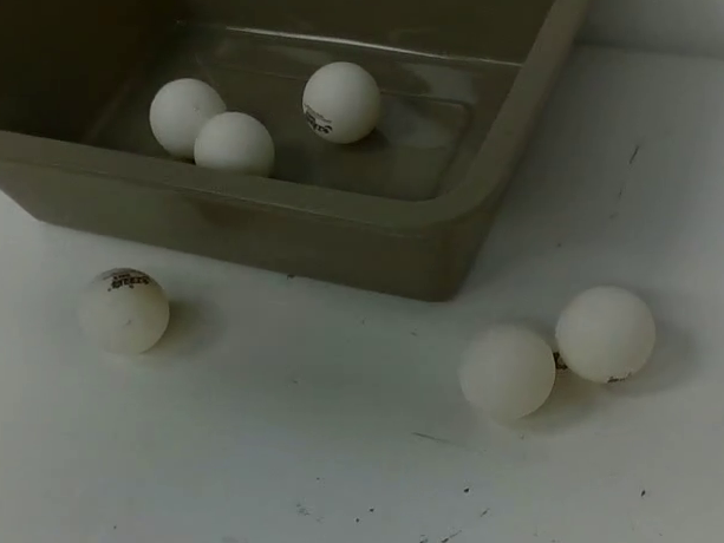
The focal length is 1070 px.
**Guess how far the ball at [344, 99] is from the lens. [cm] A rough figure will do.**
53 centimetres

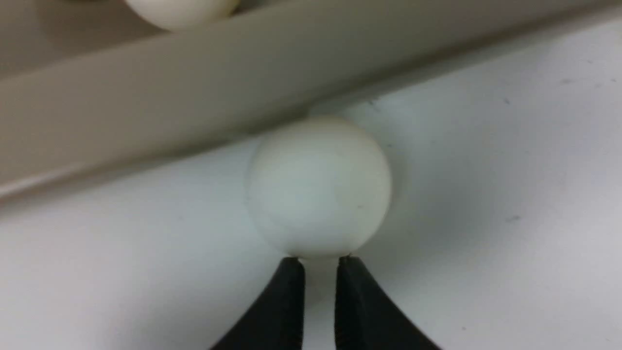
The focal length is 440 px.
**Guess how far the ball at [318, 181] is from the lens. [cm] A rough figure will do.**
14 centimetres

